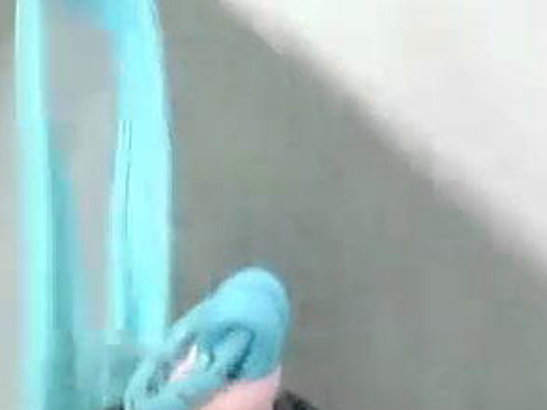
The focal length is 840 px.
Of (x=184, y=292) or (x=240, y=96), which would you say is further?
(x=240, y=96)

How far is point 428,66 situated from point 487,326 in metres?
0.176

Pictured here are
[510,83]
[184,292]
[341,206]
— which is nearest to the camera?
[184,292]

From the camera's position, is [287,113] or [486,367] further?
[287,113]

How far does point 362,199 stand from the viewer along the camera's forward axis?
458 mm

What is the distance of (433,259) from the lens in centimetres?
45.1

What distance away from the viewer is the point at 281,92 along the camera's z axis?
1.566 feet

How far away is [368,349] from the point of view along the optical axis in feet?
1.354

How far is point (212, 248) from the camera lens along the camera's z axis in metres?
0.414

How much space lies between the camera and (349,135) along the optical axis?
0.477 m

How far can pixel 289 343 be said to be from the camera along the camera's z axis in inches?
15.81

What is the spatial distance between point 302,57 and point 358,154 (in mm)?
69

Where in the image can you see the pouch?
(73, 175)

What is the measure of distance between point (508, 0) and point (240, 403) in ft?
1.370

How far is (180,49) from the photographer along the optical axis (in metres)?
0.473

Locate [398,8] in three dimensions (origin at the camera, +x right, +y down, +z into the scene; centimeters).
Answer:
(7.6, -11.9, 52.4)

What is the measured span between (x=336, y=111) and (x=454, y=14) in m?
0.095

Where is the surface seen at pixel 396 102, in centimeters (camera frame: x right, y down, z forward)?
(8.0, -6.7, 55.6)
